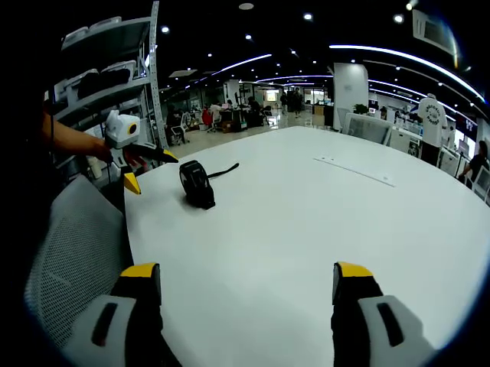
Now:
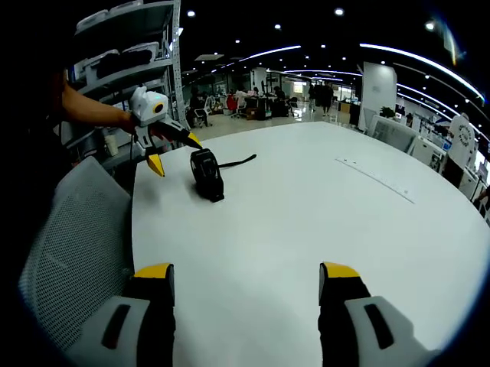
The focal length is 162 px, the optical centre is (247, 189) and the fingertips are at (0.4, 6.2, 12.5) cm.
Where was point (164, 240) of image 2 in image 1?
[164, 250]
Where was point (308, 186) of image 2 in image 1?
[292, 186]
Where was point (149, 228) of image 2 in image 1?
[147, 240]
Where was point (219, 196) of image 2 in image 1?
[211, 203]
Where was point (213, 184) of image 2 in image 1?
[204, 193]
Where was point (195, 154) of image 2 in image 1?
[184, 166]
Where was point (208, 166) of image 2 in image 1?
[198, 175]
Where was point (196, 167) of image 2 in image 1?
[186, 179]
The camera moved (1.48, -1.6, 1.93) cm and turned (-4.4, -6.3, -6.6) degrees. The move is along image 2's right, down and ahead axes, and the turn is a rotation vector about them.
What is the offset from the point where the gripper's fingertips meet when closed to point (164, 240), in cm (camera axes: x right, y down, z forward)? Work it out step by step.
Same point in image 1: (164, 250)
Lens distortion: too large to triangulate
Depth ≈ 23.4 cm
Right of the camera ≈ -13.7 cm
Down from the camera ≈ 8.5 cm
From the fingertips = (right, down, depth) − fingertips = (-13.7, 8.5, 23.4) − (0.4, 6.2, 12.5) = (-14.1, 2.3, 10.9) cm
If I closed now, would that point be between the fingertips? no
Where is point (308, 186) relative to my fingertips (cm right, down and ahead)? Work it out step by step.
Same point in image 1: (292, 186)
Lens distortion: small
Without the rotation = (292, 186) rotated by (4.4, 6.3, 6.6) degrees = (313, 180)
Shift in y = 180 − 186 = -6 px, too small to triangulate
Depth ≈ 34.5 cm
Right of the camera ≈ 13.5 cm
Down from the camera ≈ -0.5 cm
From the fingertips = (right, down, depth) − fingertips = (13.5, -0.5, 34.5) − (0.4, 6.2, 12.5) = (13.1, -6.7, 22.0) cm
If I closed now, would that point be between the fingertips? no
